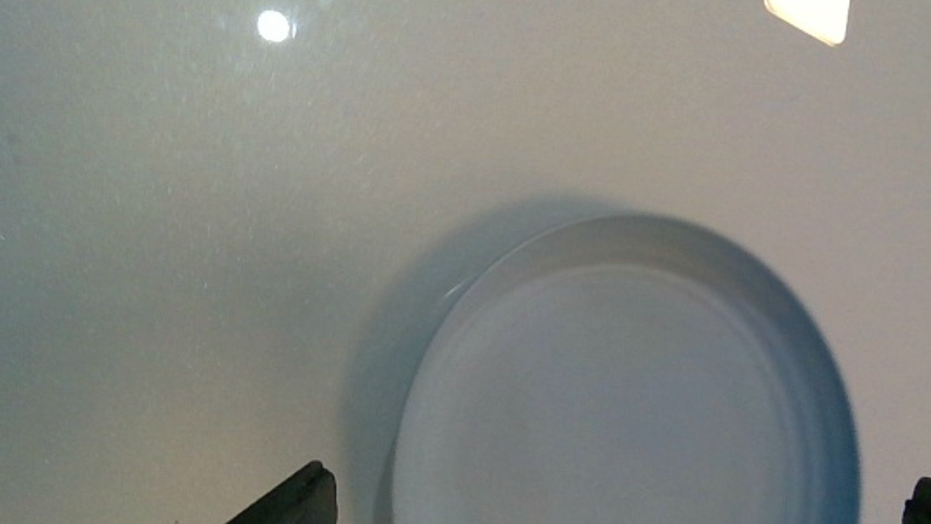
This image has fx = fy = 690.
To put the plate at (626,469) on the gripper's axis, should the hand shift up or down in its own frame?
down

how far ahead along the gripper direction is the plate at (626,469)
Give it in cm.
13.9

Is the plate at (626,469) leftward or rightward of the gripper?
right

